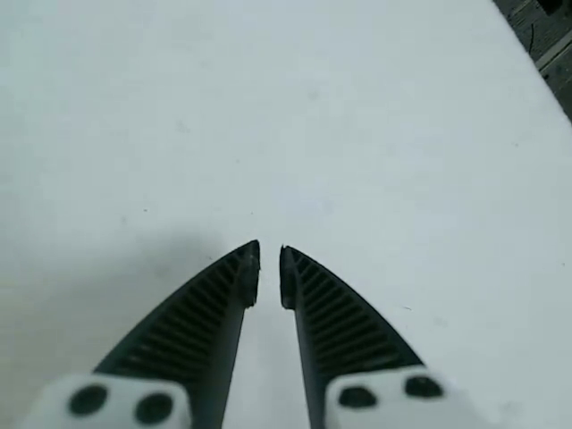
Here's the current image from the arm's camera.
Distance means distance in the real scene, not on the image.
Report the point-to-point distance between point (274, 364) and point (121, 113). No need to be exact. ~13 centimeters
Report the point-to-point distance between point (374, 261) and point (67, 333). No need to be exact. ~14 centimeters
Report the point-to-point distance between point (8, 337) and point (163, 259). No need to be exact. ~7 centimeters
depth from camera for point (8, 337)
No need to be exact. About 16 centimeters from the camera.
